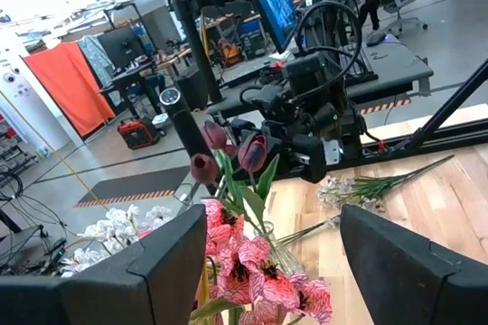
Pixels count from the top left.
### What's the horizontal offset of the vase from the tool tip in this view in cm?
5.8 to the right

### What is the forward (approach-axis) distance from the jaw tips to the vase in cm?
31.7

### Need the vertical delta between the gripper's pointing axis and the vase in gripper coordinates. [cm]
27.3 down

